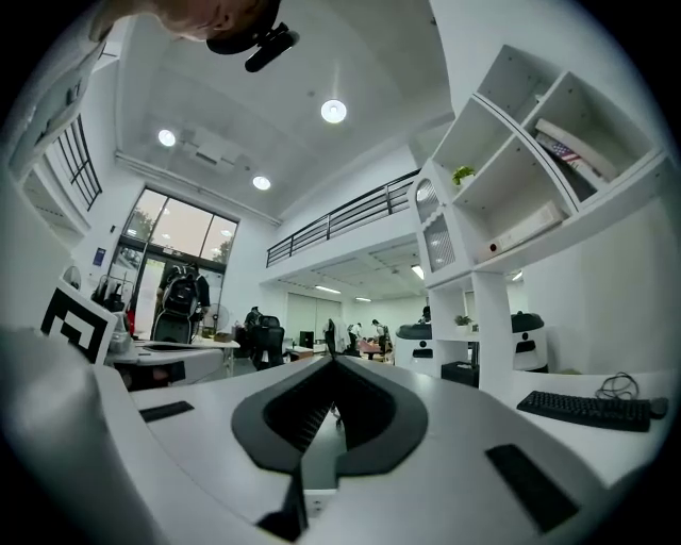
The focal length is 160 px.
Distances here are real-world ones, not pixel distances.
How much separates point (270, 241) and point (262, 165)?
2.642 m

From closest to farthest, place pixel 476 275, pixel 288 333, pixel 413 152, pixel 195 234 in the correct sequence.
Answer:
pixel 476 275, pixel 413 152, pixel 195 234, pixel 288 333

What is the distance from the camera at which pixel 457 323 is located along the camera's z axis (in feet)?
2.051

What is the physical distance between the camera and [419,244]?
34.31 inches

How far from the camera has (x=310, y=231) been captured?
4250mm

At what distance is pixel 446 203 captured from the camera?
626 mm

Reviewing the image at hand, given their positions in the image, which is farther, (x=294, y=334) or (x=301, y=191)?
(x=294, y=334)

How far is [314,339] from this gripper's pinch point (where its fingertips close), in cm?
660.8

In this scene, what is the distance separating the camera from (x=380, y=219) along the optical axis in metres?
2.759

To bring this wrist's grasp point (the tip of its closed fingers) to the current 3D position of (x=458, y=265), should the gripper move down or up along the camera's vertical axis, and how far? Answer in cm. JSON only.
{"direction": "up", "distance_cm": 9.3}

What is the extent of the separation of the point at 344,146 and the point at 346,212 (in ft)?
7.328

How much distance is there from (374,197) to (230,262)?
4.561 meters

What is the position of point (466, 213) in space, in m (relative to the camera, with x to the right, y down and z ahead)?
(0.587, -0.283, 0.596)

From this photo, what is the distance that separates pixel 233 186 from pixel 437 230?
5983 mm

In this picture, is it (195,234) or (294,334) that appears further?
(294,334)

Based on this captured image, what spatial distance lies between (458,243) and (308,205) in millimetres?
5047

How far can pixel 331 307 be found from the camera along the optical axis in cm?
638.5

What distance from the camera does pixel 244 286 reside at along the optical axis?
4.743 metres

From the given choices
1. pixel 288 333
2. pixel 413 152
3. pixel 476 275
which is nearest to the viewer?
pixel 476 275

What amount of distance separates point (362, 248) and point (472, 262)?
2.436m

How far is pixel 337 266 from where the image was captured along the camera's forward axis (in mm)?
4296

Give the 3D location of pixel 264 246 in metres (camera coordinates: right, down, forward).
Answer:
(-2.677, -1.049, 5.524)

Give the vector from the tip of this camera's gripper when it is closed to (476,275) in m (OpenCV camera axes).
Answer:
(0.532, -0.053, 0.397)

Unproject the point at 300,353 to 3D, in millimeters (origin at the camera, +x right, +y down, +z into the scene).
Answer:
(-838, 1763, 3357)

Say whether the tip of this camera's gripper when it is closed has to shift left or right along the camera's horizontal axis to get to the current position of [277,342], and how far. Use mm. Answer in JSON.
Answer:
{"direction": "left", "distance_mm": 861}

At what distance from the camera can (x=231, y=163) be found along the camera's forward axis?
3.565 metres

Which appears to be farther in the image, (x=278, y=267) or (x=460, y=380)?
(x=278, y=267)
